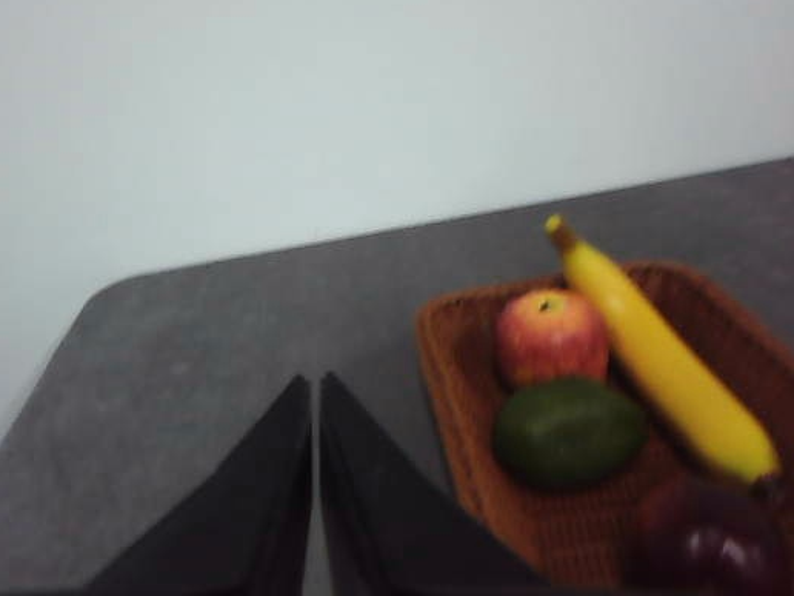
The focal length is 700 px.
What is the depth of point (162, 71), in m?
0.699
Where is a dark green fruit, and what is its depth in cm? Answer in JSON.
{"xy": [570, 431], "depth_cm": 36.4}
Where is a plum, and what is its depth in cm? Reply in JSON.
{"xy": [713, 541], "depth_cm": 28.1}
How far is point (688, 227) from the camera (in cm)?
66.3
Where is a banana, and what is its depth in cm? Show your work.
Location: (659, 356)
Opposite edges: (559, 253), (763, 481)
Apparent size = √((763 − 559)² + (481 − 253)²) = 306 px
Real size ≈ 17.6 cm
Depth = focal length × real size / apparent size = 700 × 17.6 / 306 = 40.3 cm
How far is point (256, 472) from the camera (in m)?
0.088
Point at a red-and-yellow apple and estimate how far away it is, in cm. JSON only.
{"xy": [551, 336], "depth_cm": 41.5}
